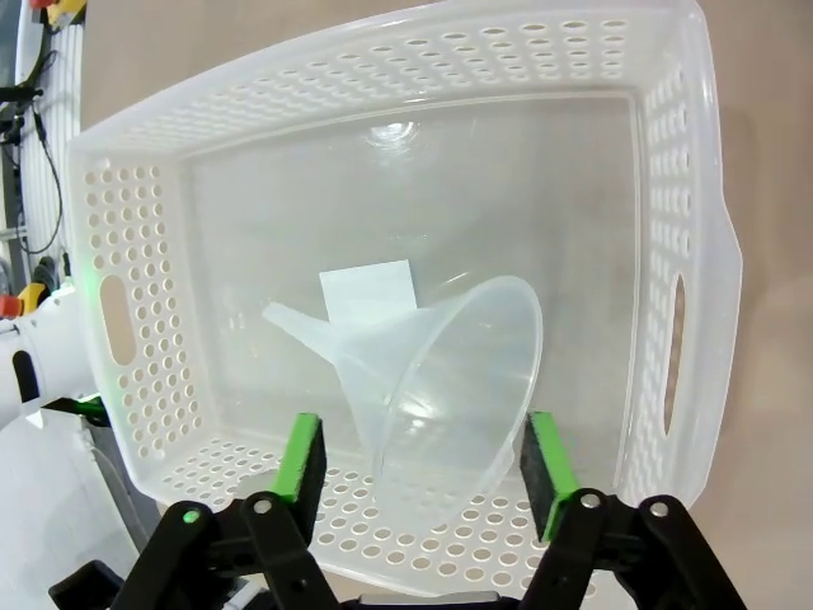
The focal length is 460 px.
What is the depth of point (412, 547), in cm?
19.3
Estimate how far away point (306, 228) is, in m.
0.232
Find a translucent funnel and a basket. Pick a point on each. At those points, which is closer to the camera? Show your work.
Translucent funnel: pixel (438, 380), depth: about 22.5 cm
Basket: pixel (475, 140), depth: about 18.9 cm
Compare the depths: 18.9 < 22.5
Answer: basket
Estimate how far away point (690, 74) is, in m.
0.094
